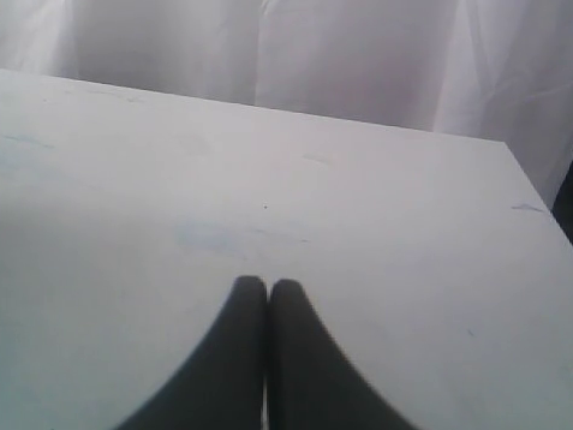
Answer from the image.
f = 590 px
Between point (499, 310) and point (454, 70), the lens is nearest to point (499, 310).
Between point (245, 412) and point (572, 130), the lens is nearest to point (245, 412).
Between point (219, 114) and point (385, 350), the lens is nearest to point (385, 350).
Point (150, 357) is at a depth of 36.1 centimetres.
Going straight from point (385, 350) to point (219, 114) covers 38.4 centimetres.
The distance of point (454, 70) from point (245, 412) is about 76.1 centimetres.
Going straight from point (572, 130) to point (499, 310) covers 46.1 centimetres.
